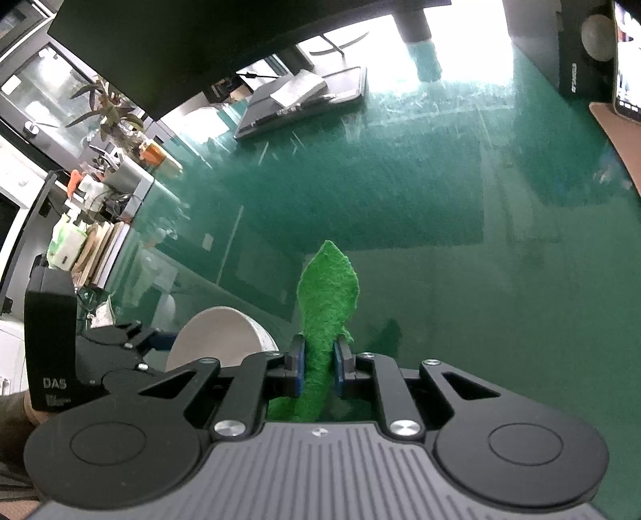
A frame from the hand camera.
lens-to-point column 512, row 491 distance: 0.032 meters.
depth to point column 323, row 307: 0.142 meters.
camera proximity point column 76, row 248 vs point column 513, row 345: Point column 513, row 345.
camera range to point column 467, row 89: 0.280 meters.
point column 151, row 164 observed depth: 0.618 meters.
